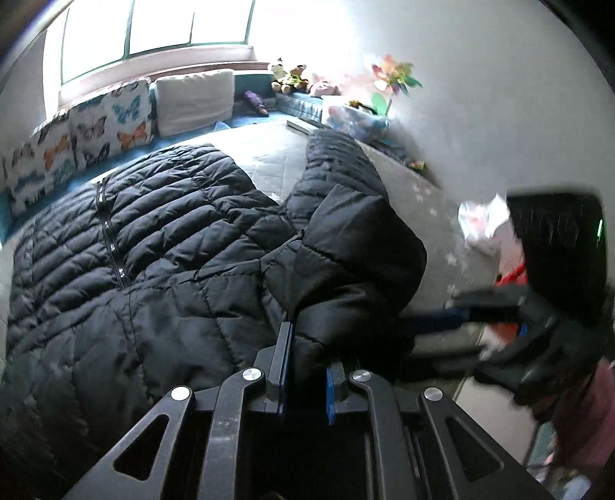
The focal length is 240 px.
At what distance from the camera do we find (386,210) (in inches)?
4.69

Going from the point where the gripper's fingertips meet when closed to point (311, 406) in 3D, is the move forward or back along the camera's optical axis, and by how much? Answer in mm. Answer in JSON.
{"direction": "back", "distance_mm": 35}

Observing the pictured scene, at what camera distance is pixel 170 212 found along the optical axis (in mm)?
246

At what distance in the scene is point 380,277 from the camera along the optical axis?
0.111 m

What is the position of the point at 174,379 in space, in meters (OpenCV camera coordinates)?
(-0.090, 0.075, 0.130)

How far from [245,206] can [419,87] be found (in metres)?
1.479

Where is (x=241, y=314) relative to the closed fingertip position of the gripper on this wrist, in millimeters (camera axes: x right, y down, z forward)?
(-49, -1, 39)

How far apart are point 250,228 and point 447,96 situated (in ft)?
4.777

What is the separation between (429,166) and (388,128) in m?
0.393

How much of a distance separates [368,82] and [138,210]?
1773mm

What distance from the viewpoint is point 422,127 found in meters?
1.171

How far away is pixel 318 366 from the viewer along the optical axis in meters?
0.091

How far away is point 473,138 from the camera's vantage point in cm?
95.4

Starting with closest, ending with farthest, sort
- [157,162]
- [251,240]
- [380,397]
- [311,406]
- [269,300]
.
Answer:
1. [380,397]
2. [311,406]
3. [269,300]
4. [251,240]
5. [157,162]

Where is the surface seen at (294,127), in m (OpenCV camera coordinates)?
(-0.036, -0.397, 0.584)

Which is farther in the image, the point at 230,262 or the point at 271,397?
the point at 230,262

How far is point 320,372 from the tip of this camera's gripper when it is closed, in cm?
4.1

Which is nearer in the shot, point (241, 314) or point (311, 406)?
point (311, 406)

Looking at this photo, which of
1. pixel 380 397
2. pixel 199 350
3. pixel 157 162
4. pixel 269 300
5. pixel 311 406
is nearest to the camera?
pixel 380 397

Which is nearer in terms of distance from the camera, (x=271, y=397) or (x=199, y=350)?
(x=271, y=397)

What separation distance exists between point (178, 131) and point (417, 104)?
1701 mm

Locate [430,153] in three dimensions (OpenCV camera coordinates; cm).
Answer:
(77.5, -72.5, 122.5)

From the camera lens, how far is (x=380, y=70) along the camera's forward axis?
1.071m

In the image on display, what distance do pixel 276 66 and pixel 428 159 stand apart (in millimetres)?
1709

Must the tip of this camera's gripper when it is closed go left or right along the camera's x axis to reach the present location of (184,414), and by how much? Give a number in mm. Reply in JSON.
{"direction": "left", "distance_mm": 38}

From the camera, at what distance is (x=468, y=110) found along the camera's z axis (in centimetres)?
88.0

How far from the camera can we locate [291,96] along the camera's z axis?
1690 millimetres
